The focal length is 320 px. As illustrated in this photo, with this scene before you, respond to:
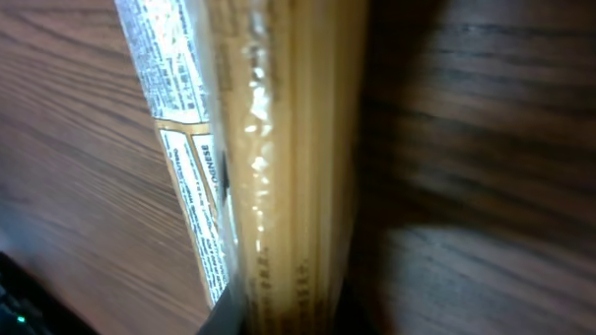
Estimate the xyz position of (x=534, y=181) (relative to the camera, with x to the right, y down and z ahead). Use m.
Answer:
(0.055, 0.003, 0.076)

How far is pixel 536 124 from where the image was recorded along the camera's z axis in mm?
71

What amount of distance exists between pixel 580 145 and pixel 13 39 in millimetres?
242

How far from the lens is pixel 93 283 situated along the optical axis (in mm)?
295

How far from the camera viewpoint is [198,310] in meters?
0.202

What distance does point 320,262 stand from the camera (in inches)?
2.45

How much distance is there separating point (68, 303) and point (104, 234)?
0.838 ft

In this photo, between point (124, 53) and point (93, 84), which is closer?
point (124, 53)

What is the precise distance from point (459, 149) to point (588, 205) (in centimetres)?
2.9

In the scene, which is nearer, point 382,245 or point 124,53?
point 382,245

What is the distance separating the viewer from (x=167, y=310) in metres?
0.229

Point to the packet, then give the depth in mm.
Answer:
[274,158], 54 mm

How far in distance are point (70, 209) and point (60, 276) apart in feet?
0.563

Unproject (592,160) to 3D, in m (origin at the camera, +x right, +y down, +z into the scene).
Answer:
(0.062, -0.002, 0.069)

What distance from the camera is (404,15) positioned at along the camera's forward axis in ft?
0.241

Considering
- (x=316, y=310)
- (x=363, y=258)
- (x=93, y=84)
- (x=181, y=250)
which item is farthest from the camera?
(x=181, y=250)

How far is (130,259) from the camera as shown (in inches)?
8.71

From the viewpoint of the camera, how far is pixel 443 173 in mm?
85
